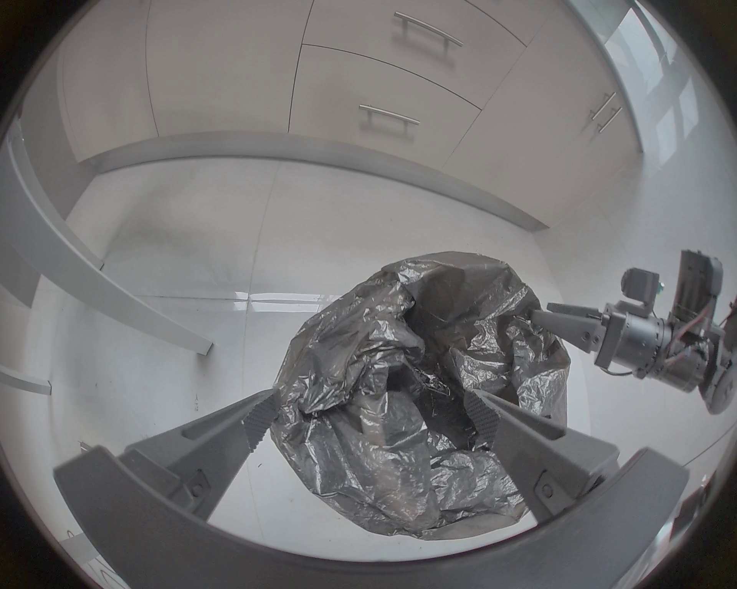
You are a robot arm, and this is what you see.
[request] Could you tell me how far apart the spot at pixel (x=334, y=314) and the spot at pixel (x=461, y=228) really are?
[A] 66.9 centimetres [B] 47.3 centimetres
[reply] A
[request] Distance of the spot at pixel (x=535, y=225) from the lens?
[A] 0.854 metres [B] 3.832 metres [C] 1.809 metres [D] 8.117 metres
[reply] A
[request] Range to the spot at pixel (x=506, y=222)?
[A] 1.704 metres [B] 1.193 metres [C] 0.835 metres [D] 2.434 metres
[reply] C
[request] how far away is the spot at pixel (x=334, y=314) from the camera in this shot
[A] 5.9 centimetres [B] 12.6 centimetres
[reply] B
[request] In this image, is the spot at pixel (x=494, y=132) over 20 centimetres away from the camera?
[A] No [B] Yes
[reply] B
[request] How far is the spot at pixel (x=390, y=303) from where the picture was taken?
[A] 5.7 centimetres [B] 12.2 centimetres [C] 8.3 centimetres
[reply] B
